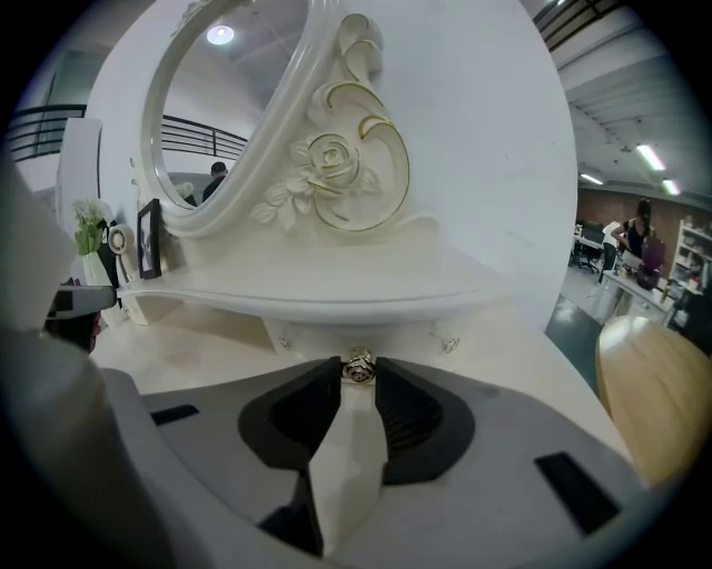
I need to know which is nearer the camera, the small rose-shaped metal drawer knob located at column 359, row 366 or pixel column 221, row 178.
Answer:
The small rose-shaped metal drawer knob located at column 359, row 366
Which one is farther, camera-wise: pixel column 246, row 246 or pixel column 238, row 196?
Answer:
Pixel column 246, row 246
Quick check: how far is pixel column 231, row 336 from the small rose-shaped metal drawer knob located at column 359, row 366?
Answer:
20.1 centimetres
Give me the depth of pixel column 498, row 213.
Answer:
18.9 centimetres
